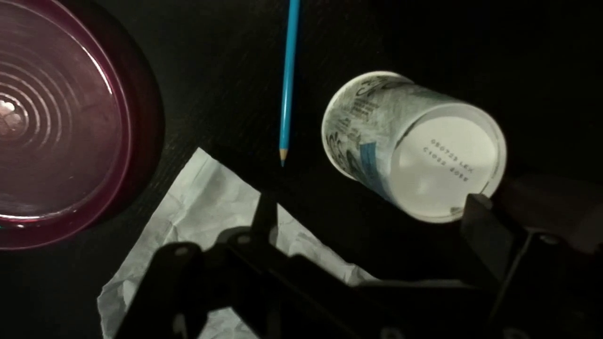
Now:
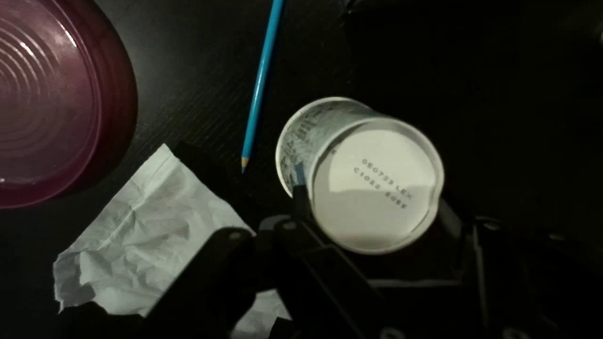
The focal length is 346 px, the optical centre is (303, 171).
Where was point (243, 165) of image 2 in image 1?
[282, 158]
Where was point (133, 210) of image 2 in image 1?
[174, 225]
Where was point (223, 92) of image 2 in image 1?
[251, 83]
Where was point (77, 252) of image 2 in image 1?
[121, 282]
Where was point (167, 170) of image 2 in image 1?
[206, 175]
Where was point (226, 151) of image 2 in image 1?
[263, 146]
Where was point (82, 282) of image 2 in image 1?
hidden
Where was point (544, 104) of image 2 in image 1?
[578, 42]
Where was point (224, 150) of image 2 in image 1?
[260, 145]
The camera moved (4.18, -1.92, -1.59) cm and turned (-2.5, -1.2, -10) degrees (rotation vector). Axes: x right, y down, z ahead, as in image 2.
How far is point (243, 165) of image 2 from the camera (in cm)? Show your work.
In image 1: (282, 158)
Lens distortion: small
Without the rotation = (282, 158) rotated by (2.5, 1.2, 10) degrees = (293, 140)
Shift in x = 293 - 243 = 50 px
Pixels from centre = 293 - 303 = -10 px
Depth = (focal length * move right - pixels from centre * move ahead) / shift = (346 * 4.18 - (-10) * (-1.59)) / 50 = (1446.28 - 15.9) / 50 = 1430.38 / 50 = 28.6 cm
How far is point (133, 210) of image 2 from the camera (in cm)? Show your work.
In image 1: (174, 225)
Lens distortion: small
Without the rotation = (174, 225) rotated by (2.5, 1.2, 10) degrees = (177, 187)
Shift in x = 177 - 133 = 44 px
Pixels from centre = 177 - 303 = -126 px
Depth = (focal length * move right - pixels from centre * move ahead) / shift = (346 * 4.18 - (-126) * (-1.59)) / 44 = (1446.28 - 200.34) / 44 = 1245.94 / 44 = 28.3 cm
